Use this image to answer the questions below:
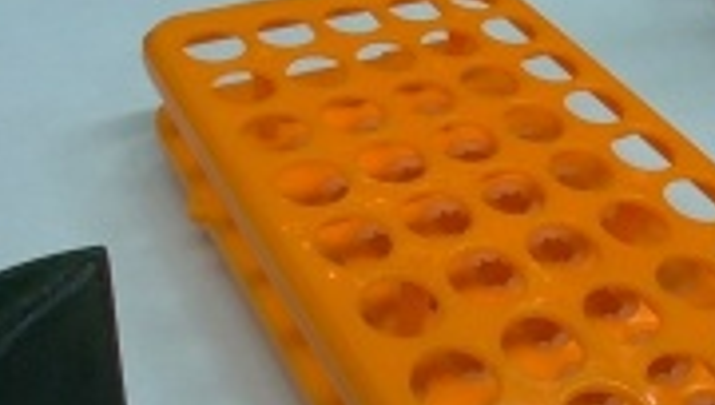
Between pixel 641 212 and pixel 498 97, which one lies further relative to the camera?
pixel 498 97

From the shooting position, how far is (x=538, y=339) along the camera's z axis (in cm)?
18.7

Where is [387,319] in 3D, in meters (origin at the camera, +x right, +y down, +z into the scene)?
(0.007, 0.026, 0.192)

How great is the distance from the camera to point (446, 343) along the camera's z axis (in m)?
0.18

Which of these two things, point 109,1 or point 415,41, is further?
point 109,1

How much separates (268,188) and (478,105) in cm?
6.9

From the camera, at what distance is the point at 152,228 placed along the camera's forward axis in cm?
27.1

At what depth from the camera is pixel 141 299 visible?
0.25m

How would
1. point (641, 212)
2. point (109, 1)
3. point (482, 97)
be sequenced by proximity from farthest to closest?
point (109, 1), point (482, 97), point (641, 212)

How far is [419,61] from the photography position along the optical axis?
26.3 cm

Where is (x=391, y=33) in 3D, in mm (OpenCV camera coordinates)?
(11, -52, 274)

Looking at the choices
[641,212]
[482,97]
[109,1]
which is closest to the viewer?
[641,212]

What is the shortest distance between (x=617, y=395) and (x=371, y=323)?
0.06 metres

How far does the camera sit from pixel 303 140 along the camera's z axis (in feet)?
0.77

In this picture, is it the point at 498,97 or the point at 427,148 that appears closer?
the point at 427,148

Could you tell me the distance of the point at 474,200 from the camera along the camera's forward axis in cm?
21.5

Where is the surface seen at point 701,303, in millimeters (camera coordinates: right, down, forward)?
(83, 24, 199)

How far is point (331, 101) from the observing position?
24.5 centimetres

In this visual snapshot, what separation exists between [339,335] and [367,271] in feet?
0.06

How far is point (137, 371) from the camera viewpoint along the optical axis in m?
0.23

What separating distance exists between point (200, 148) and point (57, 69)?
4.86 inches

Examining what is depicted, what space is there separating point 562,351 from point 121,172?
0.17 meters

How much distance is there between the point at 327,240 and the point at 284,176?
0.94 inches
